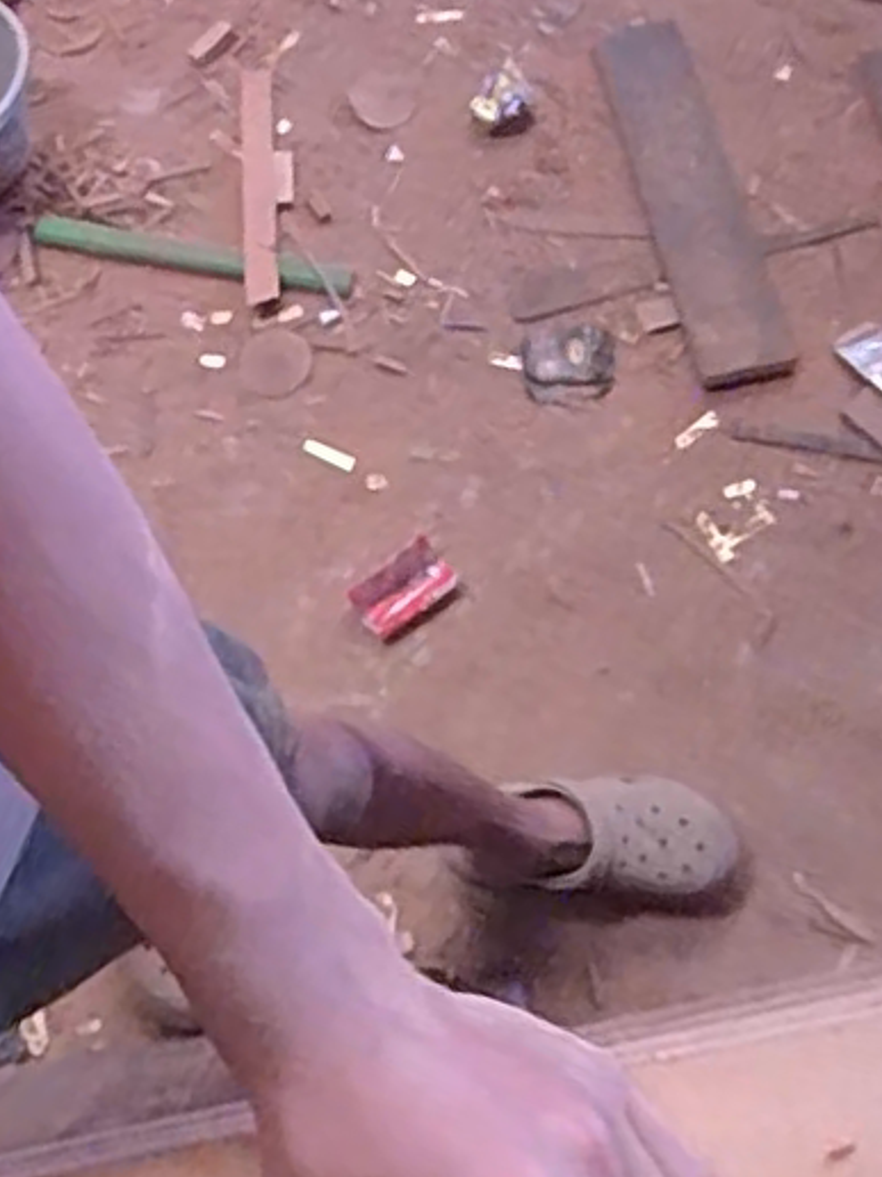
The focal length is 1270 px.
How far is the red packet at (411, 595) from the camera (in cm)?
135.3
